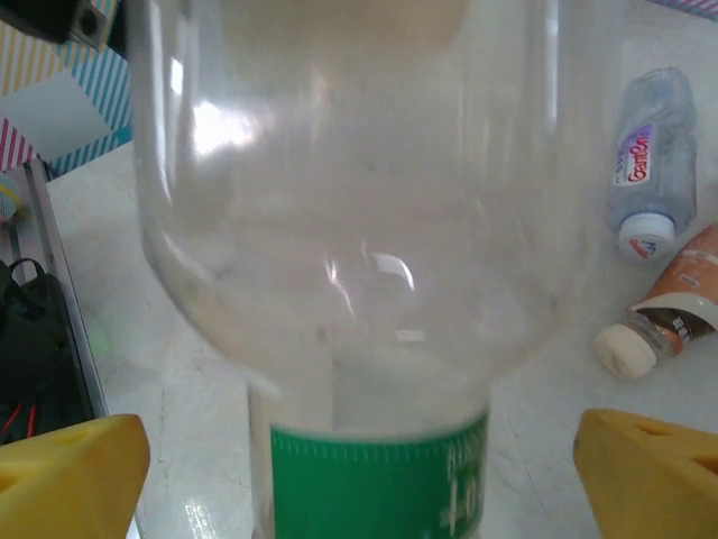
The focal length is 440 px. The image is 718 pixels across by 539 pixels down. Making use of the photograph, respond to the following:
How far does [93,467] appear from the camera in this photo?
0.249 ft

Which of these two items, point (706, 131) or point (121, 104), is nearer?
point (706, 131)

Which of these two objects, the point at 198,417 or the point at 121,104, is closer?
the point at 198,417

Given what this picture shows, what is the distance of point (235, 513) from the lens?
0.884 ft

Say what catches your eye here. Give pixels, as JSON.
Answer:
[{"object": "clear green-labelled bottle", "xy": [359, 225]}]

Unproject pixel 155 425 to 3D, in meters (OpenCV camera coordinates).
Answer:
(-0.141, 0.110, 0.312)

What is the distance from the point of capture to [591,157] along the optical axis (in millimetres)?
390

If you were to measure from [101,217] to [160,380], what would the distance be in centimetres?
21.8

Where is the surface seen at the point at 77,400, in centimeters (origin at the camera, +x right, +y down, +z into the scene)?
(-20.6, 9.6, 32.6)

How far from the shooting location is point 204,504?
276mm

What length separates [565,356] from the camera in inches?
11.50

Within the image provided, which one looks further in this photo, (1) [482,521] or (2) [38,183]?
(2) [38,183]

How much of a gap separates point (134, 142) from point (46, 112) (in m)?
0.108

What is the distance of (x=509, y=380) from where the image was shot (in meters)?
0.289

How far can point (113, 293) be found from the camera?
39.0 cm

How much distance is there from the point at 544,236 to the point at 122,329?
1.159ft

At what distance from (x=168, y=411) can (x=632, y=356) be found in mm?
308

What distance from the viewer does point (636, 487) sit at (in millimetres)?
75
